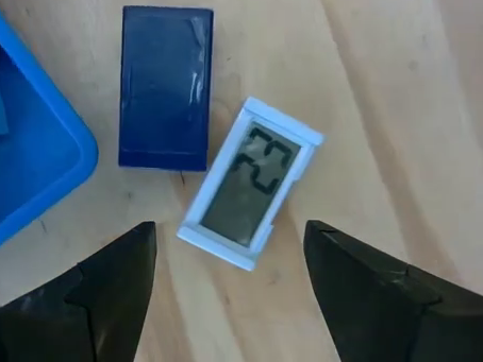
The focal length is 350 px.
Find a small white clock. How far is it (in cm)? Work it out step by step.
Position in the image: (270, 143)
Edge pixels: (214, 254), (286, 116)
Span in the image = √((286 − 214)² + (254 − 116)²) = 156 px
True span ≈ 6.2 cm
Distance from the camera = focal length × true span / span in the image = 350 × 6.2 / 156 = 13.9 cm
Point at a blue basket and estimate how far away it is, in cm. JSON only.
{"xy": [11, 172], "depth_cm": 14.4}
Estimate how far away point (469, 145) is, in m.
0.155
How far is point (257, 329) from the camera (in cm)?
15.9
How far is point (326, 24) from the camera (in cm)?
14.8
